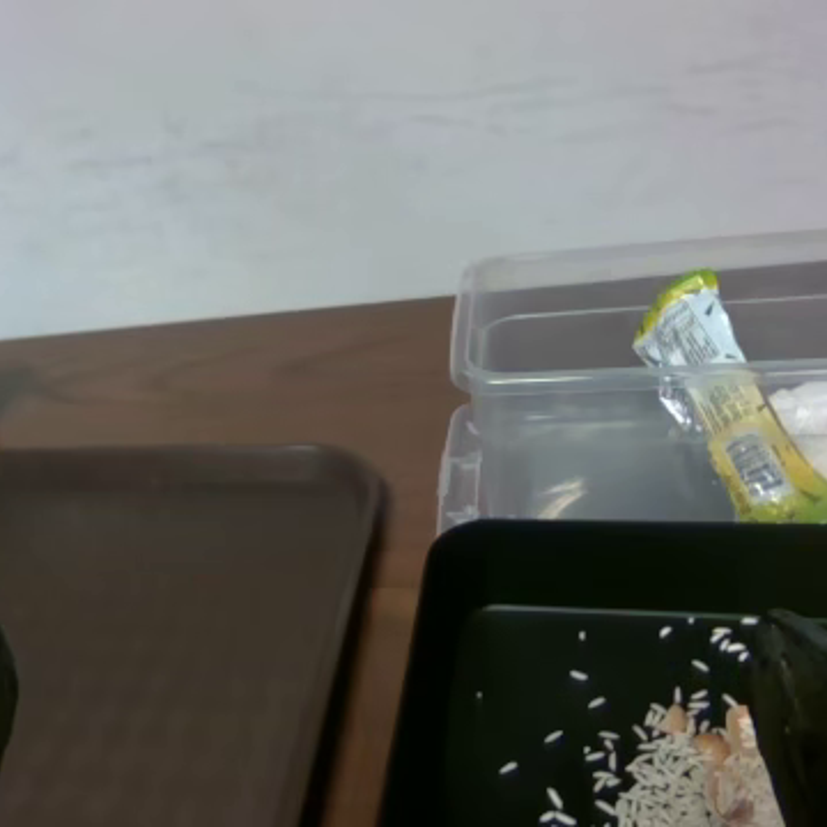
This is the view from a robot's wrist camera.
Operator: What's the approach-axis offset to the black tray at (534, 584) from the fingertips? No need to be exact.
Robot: 0.18 meters.
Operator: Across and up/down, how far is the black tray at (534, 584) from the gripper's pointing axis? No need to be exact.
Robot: 0.07 meters right / 0.12 meters down.
